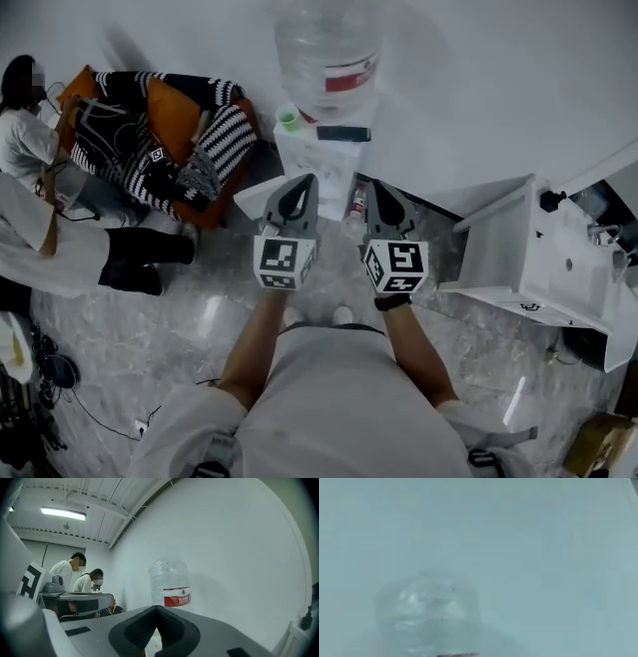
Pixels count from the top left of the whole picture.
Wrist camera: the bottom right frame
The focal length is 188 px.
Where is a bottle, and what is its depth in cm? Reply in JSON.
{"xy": [428, 634], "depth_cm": 36.5}
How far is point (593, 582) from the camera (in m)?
0.790
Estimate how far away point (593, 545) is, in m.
0.847
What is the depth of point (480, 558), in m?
0.743
